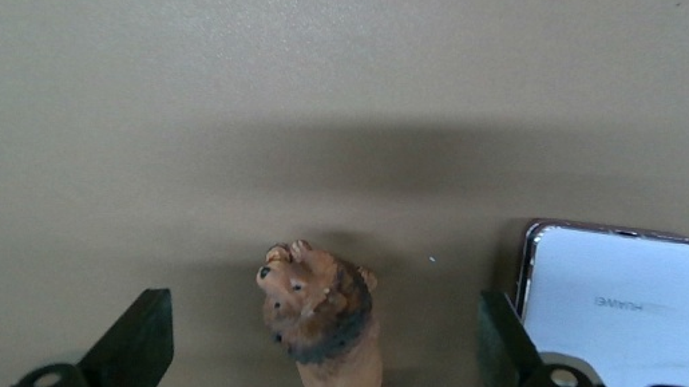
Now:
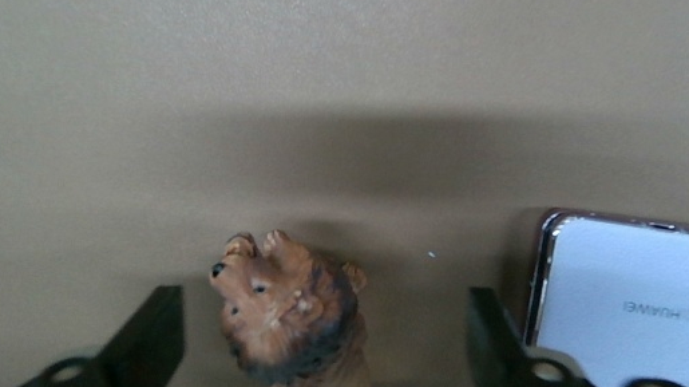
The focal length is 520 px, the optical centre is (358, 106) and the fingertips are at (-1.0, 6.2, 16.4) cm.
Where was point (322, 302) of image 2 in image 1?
[345, 297]
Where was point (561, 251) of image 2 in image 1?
[541, 255]
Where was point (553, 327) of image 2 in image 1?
[535, 319]
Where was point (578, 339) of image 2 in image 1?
[557, 330]
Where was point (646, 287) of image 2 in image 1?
[614, 284]
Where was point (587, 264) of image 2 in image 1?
[564, 266]
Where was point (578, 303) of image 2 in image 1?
[556, 299]
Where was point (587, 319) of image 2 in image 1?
[565, 312]
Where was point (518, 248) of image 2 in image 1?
[506, 253]
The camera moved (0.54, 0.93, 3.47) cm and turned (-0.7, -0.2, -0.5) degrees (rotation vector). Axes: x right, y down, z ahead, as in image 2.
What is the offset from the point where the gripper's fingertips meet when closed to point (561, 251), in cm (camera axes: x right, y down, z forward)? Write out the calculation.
Same point in image 1: (541, 255)
Lens distortion: small
Corrected for the turn = (541, 255) rotated by (0.7, 0.2, 0.5) degrees = (541, 250)
Shift in x = 541 - 561 = -20 px
Pixels from centre = 541 - 358 = 183 px
Depth = (focal length * move right - pixels from centre * move ahead) / shift = (520 * 0.54 - 183 * 3.47) / (-20) = (280.8 - 635.01) / (-20) = -354.21 / (-20) = 17.7 cm
Right of the camera = (x - centre x) * depth / focal length = (561 - 358) * 17.7 / 520 = 6.9 cm
Down from the camera = (y - centre y) * depth / focal length = (251 - 106) * 17.7 / 520 = 4.9 cm
From the fingertips = (right, down, depth) - fingertips = (6.9, 4.9, 17.7) - (-1.0, 6.2, 16.4) = (7.9, -1.3, 1.3) cm
If I closed now, would that point be between the fingertips? no
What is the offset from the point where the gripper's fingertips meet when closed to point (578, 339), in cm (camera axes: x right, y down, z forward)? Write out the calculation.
Same point in image 1: (557, 330)
Lens distortion: small
Corrected for the turn = (557, 330) rotated by (0.7, 0.2, 0.5) degrees = (556, 325)
Shift in x = 556 - 578 = -22 px
Pixels from centre = 556 - 358 = 198 px
Depth = (focal length * move right - pixels from centre * move ahead) / shift = (520 * 0.54 - 198 * 3.47) / (-22) = (280.8 - 687.06) / (-22) = -406.26 / (-22) = 18.5 cm
Right of the camera = (x - centre x) * depth / focal length = (578 - 358) * 18.5 / 520 = 7.8 cm
Down from the camera = (y - centre y) * depth / focal length = (339 - 106) * 18.5 / 520 = 8.3 cm
From the fingertips = (right, down, depth) - fingertips = (7.8, 8.3, 18.5) - (-1.0, 6.2, 16.4) = (8.8, 2.1, 2.1) cm
If I closed now, would that point be between the fingertips? no
